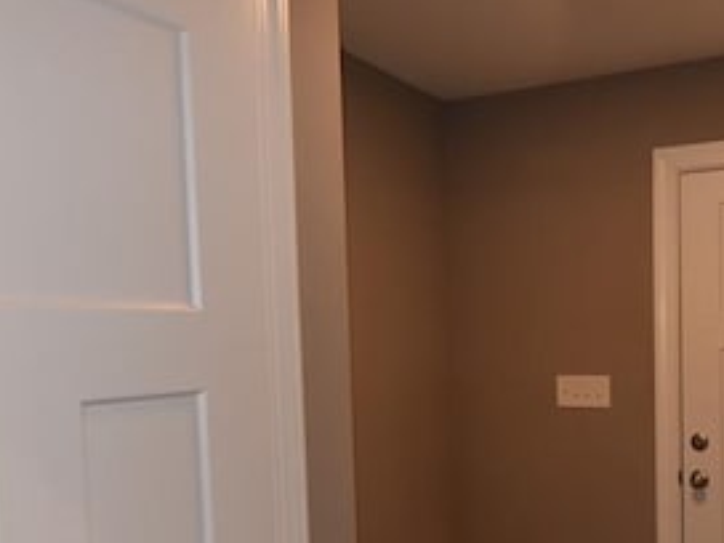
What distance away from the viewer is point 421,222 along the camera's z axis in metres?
3.03

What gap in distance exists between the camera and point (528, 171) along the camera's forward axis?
2992 millimetres

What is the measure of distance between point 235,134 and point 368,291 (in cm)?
149

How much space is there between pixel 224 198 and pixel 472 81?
1899 mm

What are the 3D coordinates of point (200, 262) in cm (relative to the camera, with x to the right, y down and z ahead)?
(-23, -1, 120)

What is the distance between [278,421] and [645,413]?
184 cm

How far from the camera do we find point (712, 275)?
2.59 metres

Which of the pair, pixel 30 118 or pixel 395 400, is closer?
pixel 30 118

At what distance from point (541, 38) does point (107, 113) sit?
5.75 feet

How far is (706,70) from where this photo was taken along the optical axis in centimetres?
264

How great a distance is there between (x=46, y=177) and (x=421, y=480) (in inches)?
83.8

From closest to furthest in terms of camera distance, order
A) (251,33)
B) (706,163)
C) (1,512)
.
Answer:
(1,512) < (251,33) < (706,163)

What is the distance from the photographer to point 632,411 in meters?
2.70

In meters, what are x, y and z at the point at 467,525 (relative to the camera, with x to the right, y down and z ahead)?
(0.44, 1.07, 3.04)

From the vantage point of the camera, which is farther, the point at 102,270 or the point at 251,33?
the point at 251,33

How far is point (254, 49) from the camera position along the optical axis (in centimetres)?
132

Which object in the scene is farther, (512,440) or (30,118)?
(512,440)

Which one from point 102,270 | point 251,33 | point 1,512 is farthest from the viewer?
point 251,33

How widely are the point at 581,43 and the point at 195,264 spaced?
1.82m

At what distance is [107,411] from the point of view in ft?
3.45

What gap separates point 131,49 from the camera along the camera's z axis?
1155mm

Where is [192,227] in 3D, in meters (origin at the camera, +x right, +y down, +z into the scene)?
(-0.24, -0.06, 1.20)

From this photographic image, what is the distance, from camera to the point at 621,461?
271 centimetres
